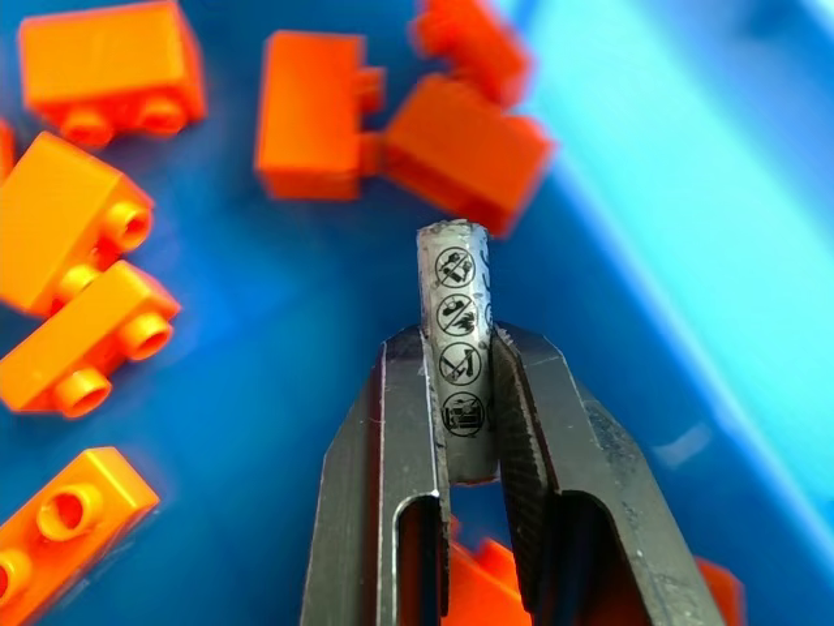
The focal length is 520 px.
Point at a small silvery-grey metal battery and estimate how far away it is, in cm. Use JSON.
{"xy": [450, 247], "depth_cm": 9.5}
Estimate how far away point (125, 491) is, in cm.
9.7
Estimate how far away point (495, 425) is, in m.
0.087
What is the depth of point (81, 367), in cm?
10.0
